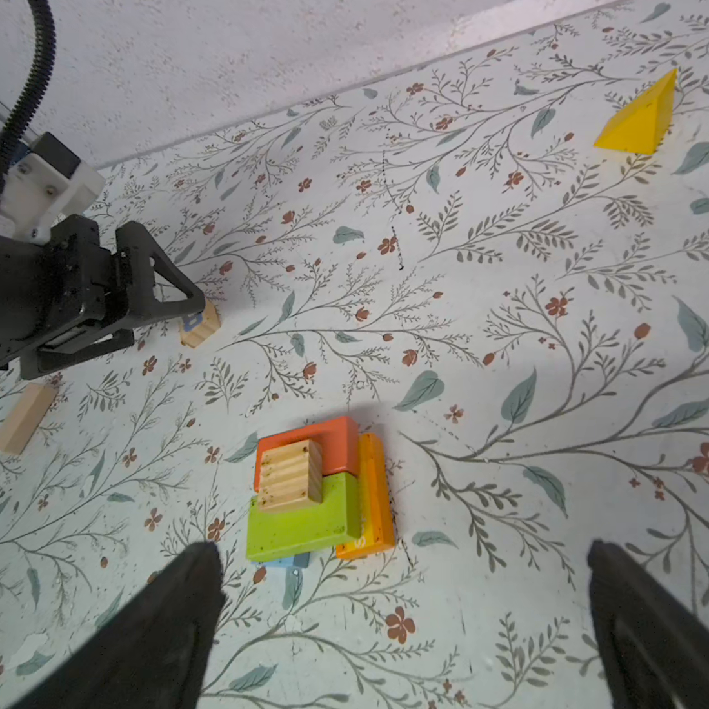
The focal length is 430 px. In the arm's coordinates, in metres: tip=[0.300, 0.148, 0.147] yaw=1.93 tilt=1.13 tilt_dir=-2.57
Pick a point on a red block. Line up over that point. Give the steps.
Red block: pixel (334, 433)
Spot straight below the gripper: (521, 610)
Gap right in the picture ~ -0.085 m
Gap up in the picture ~ 0.080 m
Picture right, in the arm's axes = (cos(yaw), sin(yaw)) = (cos(1.93), sin(1.93)) = (-0.352, 0.936)
Picture up, in the arm's axes = (-sin(yaw), cos(yaw)) = (-0.936, -0.352)
Move = gap right * picture right + gap up * picture up = -0.085 * (-0.352, 0.936) + 0.080 * (-0.936, -0.352) = (-0.045, -0.108) m
Target = tip + move = (0.300, 0.148) + (-0.045, -0.108) = (0.255, 0.040) m
Distance to move = sqrt((-0.045)**2 + (-0.108)**2) = 0.117 m
Lined up already (within 0.02 m)? 0.117 >= 0.02, so no
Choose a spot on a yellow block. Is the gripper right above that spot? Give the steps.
Yellow block: pixel (635, 131)
Spot straight below the gripper: (521, 610)
Gap right in the picture ~ 0.119 m
Gap up in the picture ~ 0.248 m
Picture right, in the arm's axes = (cos(yaw), sin(yaw)) = (cos(1.93), sin(1.93)) = (-0.352, 0.936)
Picture up, in the arm's axes = (-sin(yaw), cos(yaw)) = (-0.936, -0.352)
Move = gap right * picture right + gap up * picture up = 0.119 * (-0.352, 0.936) + 0.248 * (-0.936, -0.352) = (-0.274, 0.024) m
Target = tip + move = (0.300, 0.148) + (-0.274, 0.024) = (0.026, 0.172) m
Distance to move = sqrt((-0.274)**2 + 0.024**2) = 0.275 m
Lined up (within 0.02 m)? 0.275 >= 0.02, so no
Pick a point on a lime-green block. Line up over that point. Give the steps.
Lime-green block: pixel (317, 527)
Spot straight below the gripper: (521, 610)
Gap right in the picture ~ -0.092 m
Gap up in the picture ~ 0.034 m
Picture right, in the arm's axes = (cos(yaw), sin(yaw)) = (cos(1.93), sin(1.93)) = (-0.352, 0.936)
Picture up, in the arm's axes = (-sin(yaw), cos(yaw)) = (-0.936, -0.352)
Move = gap right * picture right + gap up * picture up = -0.092 * (-0.352, 0.936) + 0.034 * (-0.936, -0.352) = (0.001, -0.098) m
Target = tip + move = (0.300, 0.148) + (0.001, -0.098) = (0.301, 0.050) m
Distance to move = sqrt(0.001**2 + (-0.098)**2) = 0.098 m
Lined up already (within 0.02 m)? 0.098 >= 0.02, so no
